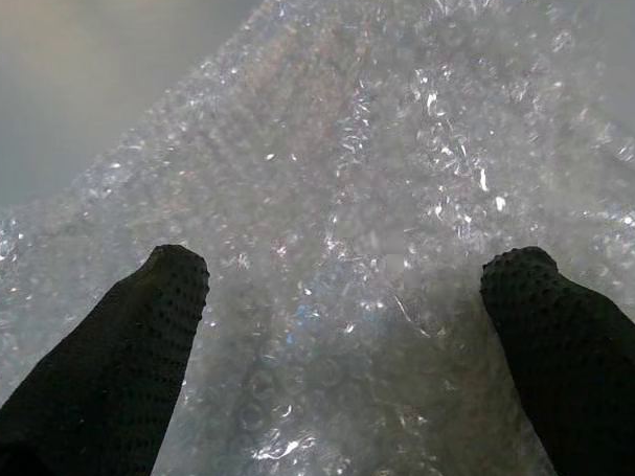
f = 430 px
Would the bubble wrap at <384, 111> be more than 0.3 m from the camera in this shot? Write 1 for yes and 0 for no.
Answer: 0
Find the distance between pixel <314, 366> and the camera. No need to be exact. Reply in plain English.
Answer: Pixel <314, 366> sits about 0.10 m away.
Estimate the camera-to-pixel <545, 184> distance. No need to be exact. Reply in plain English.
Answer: Depth: 0.11 m.
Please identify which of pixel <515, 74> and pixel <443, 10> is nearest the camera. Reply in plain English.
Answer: Pixel <515, 74> sits closer.
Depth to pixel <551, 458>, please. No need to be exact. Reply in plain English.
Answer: Maybe 0.07 m.
